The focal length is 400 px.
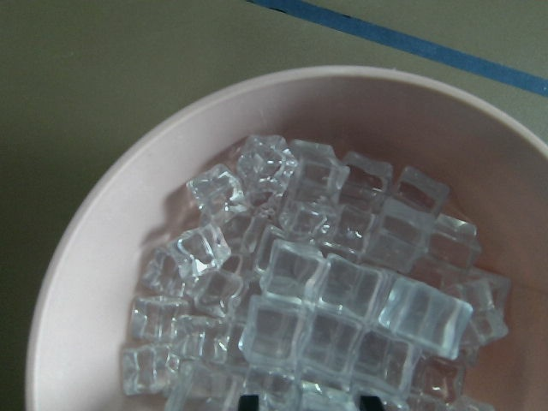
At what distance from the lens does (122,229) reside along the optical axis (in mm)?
150

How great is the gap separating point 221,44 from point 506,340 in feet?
0.690

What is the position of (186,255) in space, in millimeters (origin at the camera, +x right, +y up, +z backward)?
(-39, -22, -173)

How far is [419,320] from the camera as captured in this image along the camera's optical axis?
0.486 feet

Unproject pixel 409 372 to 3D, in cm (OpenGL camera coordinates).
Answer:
(5.6, -7.0, -16.5)

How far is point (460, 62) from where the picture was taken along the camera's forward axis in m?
0.231

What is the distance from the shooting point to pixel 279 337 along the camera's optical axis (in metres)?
0.168

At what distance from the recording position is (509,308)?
0.585 feet

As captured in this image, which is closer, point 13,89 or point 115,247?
point 115,247

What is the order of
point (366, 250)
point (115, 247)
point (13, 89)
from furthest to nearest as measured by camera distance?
1. point (13, 89)
2. point (366, 250)
3. point (115, 247)

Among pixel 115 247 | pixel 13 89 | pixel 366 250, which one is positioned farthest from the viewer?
pixel 13 89

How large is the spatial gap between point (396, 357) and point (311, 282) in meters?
0.047

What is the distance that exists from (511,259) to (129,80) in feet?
0.704

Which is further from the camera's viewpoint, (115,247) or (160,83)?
(160,83)

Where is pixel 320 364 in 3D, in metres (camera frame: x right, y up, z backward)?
(0.019, -0.067, -0.167)

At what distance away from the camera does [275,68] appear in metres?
0.227

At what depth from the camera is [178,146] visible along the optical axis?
0.140 m

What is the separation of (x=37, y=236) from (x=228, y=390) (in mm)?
137

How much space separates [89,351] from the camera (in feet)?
0.493

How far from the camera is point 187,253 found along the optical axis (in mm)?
173

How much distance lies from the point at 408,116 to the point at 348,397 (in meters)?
0.114

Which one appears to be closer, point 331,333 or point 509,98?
point 331,333

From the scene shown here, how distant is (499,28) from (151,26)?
203 millimetres
